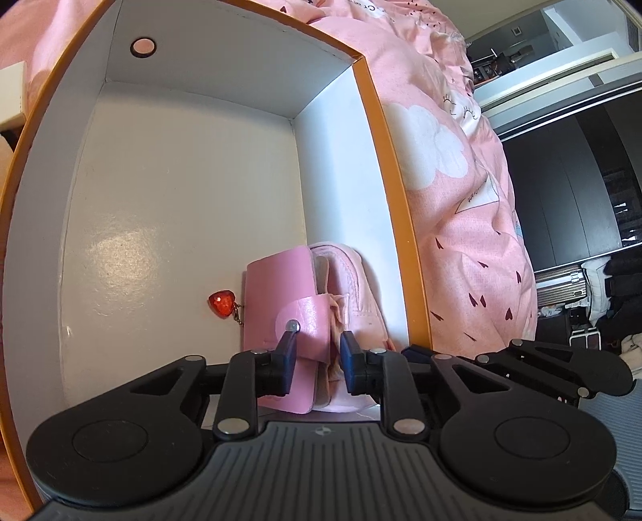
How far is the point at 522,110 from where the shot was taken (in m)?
1.465

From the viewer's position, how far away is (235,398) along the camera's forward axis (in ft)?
0.228

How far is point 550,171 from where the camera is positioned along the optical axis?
54.78 inches

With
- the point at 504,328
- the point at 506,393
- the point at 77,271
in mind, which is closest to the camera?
the point at 506,393

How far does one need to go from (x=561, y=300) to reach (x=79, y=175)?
227.4 cm

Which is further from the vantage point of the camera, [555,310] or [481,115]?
[555,310]

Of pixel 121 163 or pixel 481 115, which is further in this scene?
pixel 481 115

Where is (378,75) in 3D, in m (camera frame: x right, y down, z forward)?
(0.067, -0.232, 0.300)

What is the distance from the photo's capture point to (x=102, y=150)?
17.4 cm

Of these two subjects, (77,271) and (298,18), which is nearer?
(77,271)

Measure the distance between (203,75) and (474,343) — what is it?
14.13 inches

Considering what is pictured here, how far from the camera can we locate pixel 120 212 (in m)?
0.180

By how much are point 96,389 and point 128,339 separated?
44mm

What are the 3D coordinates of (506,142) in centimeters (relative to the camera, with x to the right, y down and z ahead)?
(125.0, -84.9, 161.2)

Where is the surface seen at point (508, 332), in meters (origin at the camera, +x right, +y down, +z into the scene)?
(0.223, 0.077, 0.302)

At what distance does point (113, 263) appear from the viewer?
0.171 meters

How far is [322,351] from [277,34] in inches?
9.36

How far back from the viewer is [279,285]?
0.181 m

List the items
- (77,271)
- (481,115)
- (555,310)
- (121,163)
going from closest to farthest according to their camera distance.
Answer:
(77,271)
(121,163)
(481,115)
(555,310)

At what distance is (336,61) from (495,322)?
318 millimetres

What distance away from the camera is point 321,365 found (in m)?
0.149

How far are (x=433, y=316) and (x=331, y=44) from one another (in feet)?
0.870

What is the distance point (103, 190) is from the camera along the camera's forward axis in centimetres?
17.3
